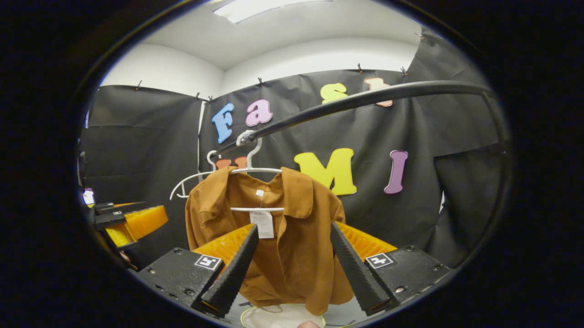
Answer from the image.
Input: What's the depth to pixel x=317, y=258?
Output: ~10.0 inches.
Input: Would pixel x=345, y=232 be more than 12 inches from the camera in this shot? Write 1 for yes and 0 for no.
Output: 0
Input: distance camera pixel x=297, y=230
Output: ~10.2 inches.
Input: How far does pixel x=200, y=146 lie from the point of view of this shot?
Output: ~39.4 inches.
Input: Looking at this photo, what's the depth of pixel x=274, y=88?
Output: ~39.4 inches.
